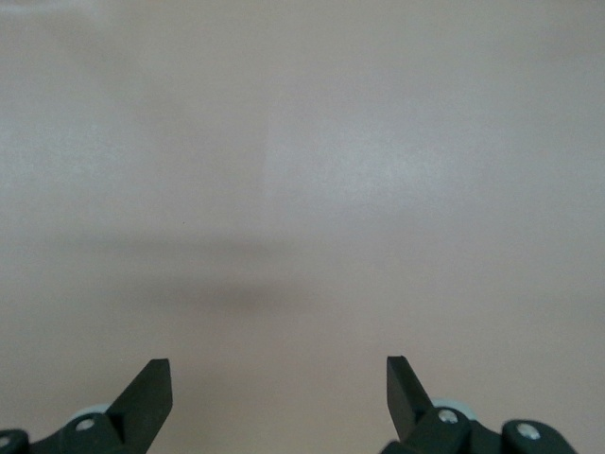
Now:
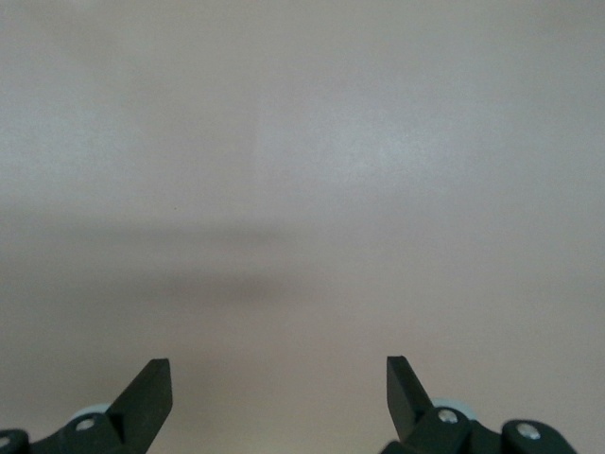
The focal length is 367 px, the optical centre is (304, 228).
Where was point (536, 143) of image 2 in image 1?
[539, 166]
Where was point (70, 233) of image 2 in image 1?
[78, 244]
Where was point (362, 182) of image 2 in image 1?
[369, 200]
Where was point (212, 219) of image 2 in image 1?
[220, 234]
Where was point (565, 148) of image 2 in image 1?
[567, 173]
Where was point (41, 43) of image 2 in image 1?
[59, 60]
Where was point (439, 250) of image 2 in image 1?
[443, 269]
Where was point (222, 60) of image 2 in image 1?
[235, 79]
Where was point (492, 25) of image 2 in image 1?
[496, 53]
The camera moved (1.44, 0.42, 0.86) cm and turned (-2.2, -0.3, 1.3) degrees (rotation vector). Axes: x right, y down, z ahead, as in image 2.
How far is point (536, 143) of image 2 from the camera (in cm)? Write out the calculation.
Same point in image 1: (539, 166)
Lens distortion: small
Without the rotation = (539, 166) rotated by (2.2, 0.3, -1.3) degrees = (542, 146)
Parallax in x = 542 - 536 = 6 px, too small to triangulate
Estimated depth ~ 56.7 cm
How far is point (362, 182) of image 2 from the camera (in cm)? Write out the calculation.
Same point in image 1: (369, 200)
Lens distortion: small
Without the rotation = (369, 200) rotated by (2.2, 0.3, -1.3) degrees = (370, 184)
Parallax in x = 370 - 362 = 8 px, too small to triangulate
Estimated depth ~ 58.3 cm
